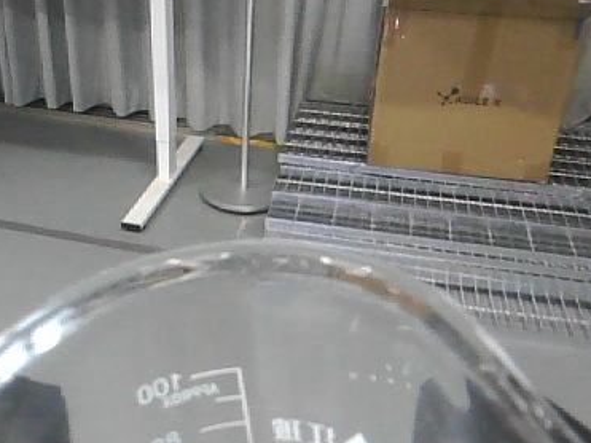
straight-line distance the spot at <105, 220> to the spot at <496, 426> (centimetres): 228
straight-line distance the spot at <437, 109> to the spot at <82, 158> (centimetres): 121
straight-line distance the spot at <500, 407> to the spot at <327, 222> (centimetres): 204
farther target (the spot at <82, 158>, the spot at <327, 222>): spot at <82, 158>
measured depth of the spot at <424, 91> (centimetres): 212
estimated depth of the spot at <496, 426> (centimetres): 10
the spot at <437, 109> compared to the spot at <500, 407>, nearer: spot at <500, 407>
